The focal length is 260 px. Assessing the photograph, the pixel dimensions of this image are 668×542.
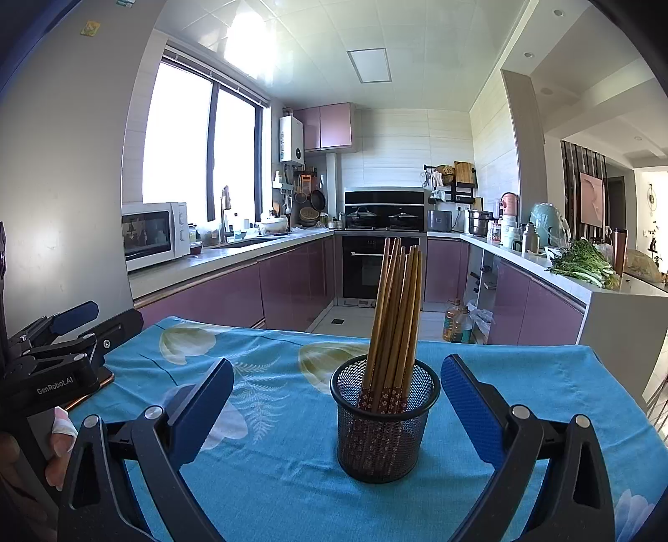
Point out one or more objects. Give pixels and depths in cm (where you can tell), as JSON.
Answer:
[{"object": "blue flowered tablecloth", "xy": [284, 480], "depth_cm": 18.6}, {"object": "black mesh cup", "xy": [386, 434]}]

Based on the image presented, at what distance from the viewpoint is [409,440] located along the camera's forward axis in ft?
0.559

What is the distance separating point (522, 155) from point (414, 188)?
4.565 feet

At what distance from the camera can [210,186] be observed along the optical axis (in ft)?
5.457

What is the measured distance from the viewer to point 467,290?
6.572ft

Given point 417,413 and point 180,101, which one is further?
point 180,101

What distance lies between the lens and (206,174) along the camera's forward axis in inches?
63.41

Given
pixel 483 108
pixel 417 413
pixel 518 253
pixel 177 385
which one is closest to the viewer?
pixel 417 413

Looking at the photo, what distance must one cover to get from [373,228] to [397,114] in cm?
149.6

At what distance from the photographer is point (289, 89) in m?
1.946

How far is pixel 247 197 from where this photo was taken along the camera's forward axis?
7.340 feet

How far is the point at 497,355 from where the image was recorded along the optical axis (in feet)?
1.129

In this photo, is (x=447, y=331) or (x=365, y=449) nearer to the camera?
(x=365, y=449)

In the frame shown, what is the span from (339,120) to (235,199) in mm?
1454

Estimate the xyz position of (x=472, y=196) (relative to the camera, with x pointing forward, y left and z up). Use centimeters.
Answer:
(245.8, -153.8, 104.2)

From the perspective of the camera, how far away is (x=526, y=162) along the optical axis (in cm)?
127.0

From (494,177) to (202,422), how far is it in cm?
255.2

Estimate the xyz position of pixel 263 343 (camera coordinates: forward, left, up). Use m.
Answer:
(0.422, 0.124, -0.094)
